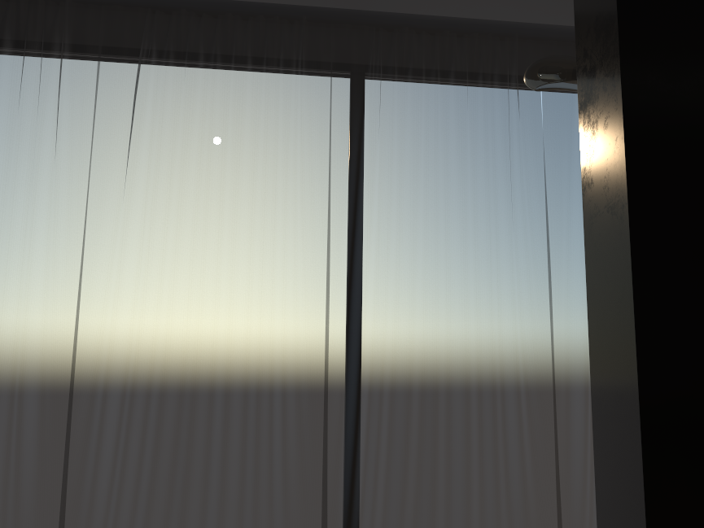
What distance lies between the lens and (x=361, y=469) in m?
3.29

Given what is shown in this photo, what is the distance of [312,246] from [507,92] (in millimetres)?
1279

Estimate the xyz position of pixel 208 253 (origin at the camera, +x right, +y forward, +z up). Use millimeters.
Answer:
(-657, 3419, 49)

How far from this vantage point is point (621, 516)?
0.41m

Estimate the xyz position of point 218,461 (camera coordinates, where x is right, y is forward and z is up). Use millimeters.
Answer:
(-581, 3235, -869)

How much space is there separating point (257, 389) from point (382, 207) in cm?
105

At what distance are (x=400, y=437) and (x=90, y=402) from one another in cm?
138

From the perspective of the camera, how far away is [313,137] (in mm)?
3560

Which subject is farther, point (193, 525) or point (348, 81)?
point (348, 81)

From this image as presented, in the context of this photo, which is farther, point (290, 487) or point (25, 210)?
point (25, 210)

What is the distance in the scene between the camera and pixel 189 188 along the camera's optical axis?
3451mm

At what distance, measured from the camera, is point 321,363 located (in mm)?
3353

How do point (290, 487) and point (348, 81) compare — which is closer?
point (290, 487)

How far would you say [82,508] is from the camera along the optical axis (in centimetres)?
320

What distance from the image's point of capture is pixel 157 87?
11.8 feet

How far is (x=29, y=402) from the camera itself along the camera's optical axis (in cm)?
325

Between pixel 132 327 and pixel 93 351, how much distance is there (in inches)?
7.4

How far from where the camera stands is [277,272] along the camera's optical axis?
11.3ft

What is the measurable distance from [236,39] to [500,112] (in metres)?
1.36

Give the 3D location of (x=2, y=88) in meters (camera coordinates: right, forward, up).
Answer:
(-1.59, 3.50, 0.81)

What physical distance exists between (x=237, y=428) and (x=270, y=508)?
0.39 meters
